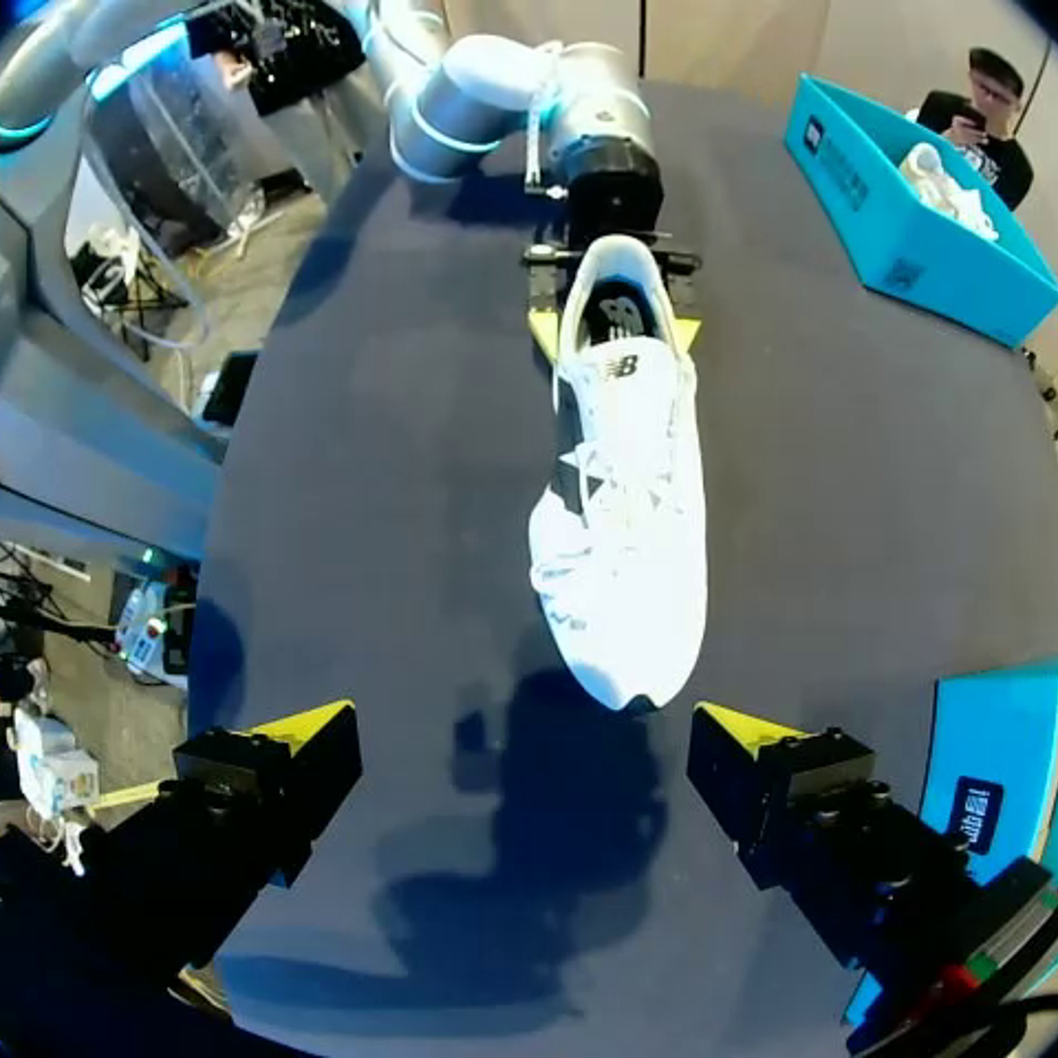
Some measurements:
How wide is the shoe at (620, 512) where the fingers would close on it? It's about 3.3 inches across.
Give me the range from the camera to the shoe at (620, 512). About 9.4 inches.
